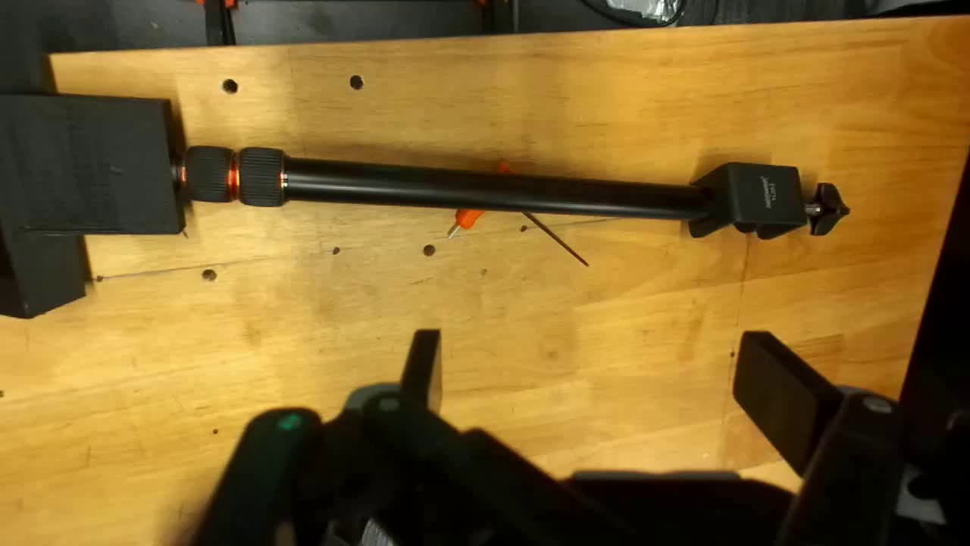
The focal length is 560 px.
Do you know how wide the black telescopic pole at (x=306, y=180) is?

0.026 m

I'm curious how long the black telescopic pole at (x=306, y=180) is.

0.316 m

